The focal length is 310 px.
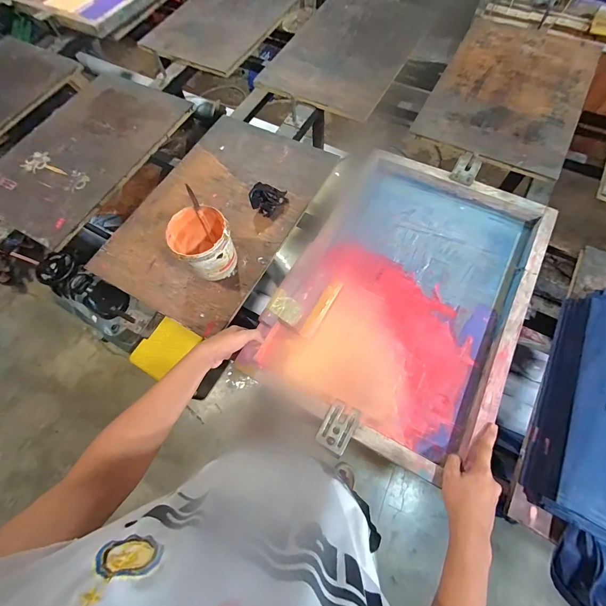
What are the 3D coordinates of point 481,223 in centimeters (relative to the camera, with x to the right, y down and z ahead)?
(43.4, -19.3, 75.1)

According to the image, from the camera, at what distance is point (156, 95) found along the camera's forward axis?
3.283ft

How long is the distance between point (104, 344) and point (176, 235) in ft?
4.244

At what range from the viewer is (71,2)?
1327 mm

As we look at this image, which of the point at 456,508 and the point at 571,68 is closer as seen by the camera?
the point at 456,508

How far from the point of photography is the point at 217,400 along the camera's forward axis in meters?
1.527

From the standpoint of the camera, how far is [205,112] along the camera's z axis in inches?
88.24

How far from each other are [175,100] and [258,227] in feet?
1.841

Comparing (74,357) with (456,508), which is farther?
(74,357)

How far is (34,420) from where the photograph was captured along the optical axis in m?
1.598

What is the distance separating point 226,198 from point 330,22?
2.795 ft

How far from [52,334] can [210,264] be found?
158.6 centimetres

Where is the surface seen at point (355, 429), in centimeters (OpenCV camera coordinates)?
(9.1, 21.9, 53.4)

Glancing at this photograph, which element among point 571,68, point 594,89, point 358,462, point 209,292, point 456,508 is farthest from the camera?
point 594,89

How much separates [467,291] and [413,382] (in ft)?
0.804

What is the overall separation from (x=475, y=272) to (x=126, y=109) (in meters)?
1.161

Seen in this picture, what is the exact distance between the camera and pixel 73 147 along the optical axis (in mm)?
942

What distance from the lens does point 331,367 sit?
0.628 meters

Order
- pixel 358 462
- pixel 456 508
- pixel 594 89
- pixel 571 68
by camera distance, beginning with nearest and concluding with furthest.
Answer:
pixel 456 508
pixel 571 68
pixel 358 462
pixel 594 89

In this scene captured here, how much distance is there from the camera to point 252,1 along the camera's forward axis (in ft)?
3.975

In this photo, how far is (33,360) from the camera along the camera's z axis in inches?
65.48

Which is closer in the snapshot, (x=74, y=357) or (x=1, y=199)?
(x=1, y=199)

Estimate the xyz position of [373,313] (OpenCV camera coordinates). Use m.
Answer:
(0.152, 0.024, 0.665)
